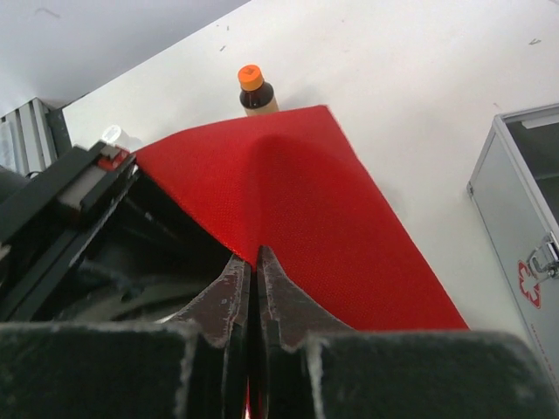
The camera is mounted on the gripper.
Question: From the camera's point of view, is point (142, 58) or point (289, 98) farther away?
Answer: Point (142, 58).

Question: I need to know: is point (200, 209) nearer the camera than point (389, 158) is? Write 1 for yes and 0 for no.
Answer: 1

Question: does point (497, 275) sit further than 17 cm away from the lens
Write 1 for yes and 0 for no.
Answer: 1

Question: Are the camera and point (553, 342) more than 70 cm apart? Write 1 for yes and 0 for no.
Answer: 0

Question: depth of point (433, 167)
Answer: 44.6 cm.

Question: What's the distance between point (289, 98) and point (433, 167)?
Answer: 22.3 cm.

